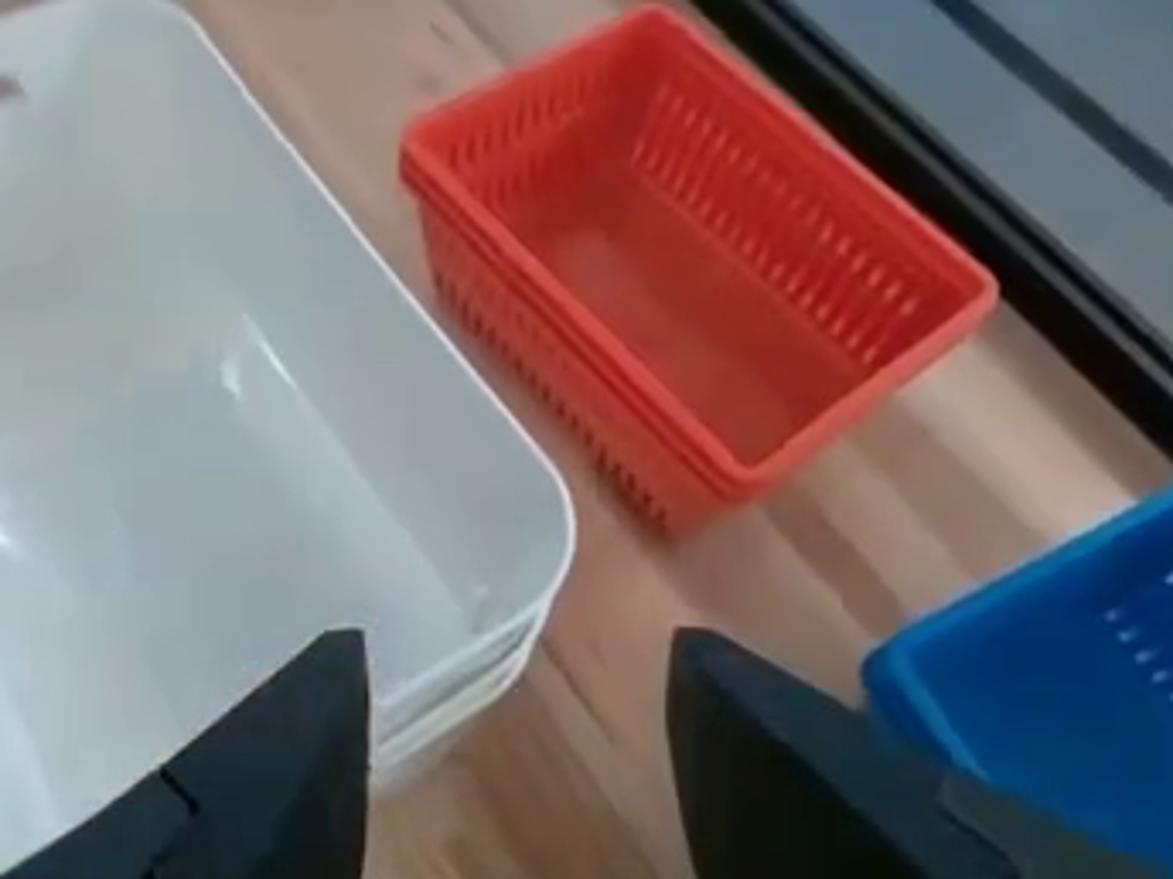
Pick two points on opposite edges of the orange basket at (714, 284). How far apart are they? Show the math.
Actual span ≈ 12.1 cm
Opposite edges: (532, 377), (806, 121)
Span in pixels = sqrt((806 - 532)^2 + (377 - 121)^2) = 375 px
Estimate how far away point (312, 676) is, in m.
0.09
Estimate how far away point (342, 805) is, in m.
0.08
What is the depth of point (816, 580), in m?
0.35
